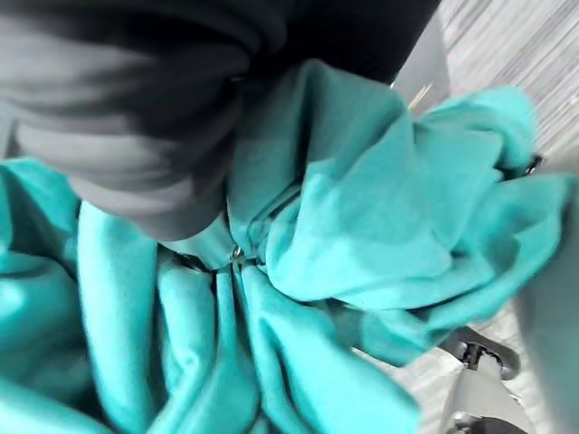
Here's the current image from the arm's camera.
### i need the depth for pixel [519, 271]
9.3 centimeters

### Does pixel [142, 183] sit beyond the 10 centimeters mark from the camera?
nope

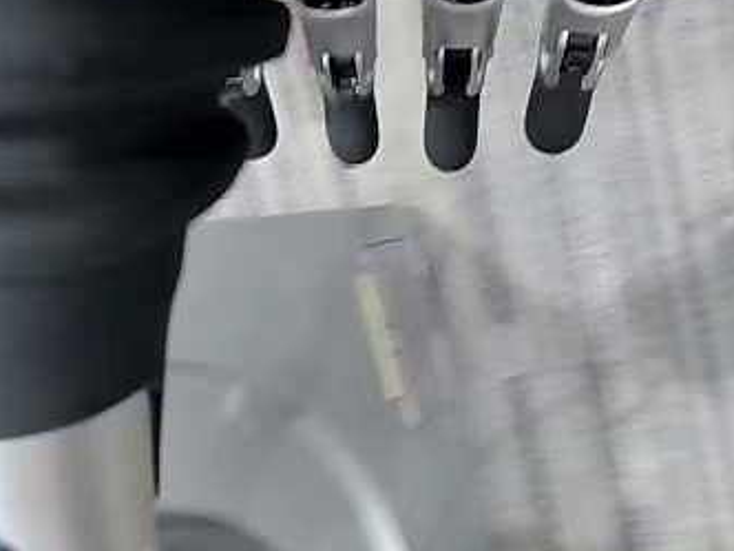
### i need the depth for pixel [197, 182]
6.2 centimeters

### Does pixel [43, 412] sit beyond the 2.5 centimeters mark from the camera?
yep

